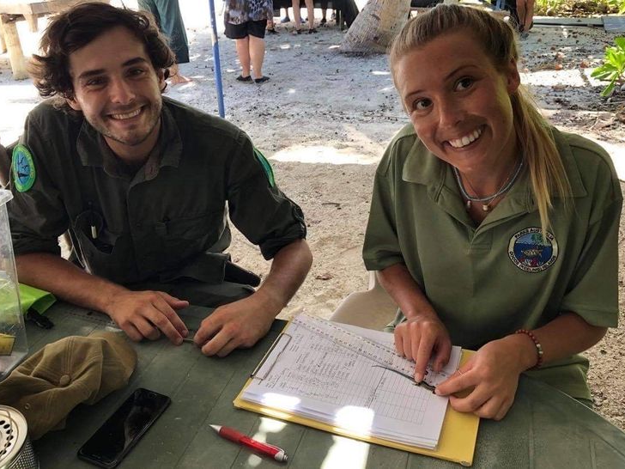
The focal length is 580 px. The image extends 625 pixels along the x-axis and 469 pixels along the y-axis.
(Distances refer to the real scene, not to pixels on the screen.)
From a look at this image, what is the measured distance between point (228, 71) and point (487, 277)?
657 centimetres

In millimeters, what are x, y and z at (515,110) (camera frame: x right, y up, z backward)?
(503, 308, -1433)

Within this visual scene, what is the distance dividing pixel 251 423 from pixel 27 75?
736cm

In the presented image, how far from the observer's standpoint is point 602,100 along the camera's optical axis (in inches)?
218

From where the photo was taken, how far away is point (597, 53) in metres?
7.17

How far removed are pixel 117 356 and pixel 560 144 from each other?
112cm

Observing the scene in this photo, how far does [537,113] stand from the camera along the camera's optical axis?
1430mm

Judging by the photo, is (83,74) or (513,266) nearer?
(513,266)

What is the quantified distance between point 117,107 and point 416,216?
35.9 inches

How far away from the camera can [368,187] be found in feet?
13.8

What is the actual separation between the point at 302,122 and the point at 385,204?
13.3ft

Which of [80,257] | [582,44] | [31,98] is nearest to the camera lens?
[80,257]

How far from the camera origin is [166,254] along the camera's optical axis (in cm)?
191

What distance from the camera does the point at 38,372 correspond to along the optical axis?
3.76 feet

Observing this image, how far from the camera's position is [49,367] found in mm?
1160

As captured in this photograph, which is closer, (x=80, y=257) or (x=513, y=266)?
(x=513, y=266)

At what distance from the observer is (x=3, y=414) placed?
989 mm

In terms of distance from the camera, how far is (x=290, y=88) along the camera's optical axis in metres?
6.68

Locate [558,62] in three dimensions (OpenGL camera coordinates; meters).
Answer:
(2.95, 2.07, -6.93)

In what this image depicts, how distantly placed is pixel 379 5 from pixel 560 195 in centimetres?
709

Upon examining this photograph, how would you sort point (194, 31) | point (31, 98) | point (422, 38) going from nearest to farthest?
point (422, 38) → point (31, 98) → point (194, 31)

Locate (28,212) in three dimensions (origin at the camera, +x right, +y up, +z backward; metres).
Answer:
(-0.85, 0.07, -1.75)

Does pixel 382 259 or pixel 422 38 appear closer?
pixel 422 38
